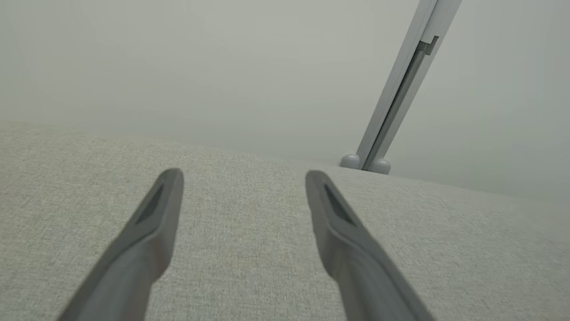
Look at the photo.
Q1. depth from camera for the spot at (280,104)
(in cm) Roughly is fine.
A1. The spot at (280,104) sits about 64 centimeters away.

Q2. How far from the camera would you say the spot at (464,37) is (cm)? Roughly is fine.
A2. Maybe 60 centimeters.

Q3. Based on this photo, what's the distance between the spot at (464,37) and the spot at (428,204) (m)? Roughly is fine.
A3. About 0.39 meters, straight-line.

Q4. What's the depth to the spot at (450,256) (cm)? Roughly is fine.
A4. The depth is 30 centimeters.

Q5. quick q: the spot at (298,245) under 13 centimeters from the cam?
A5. no

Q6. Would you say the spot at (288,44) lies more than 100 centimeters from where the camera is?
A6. no

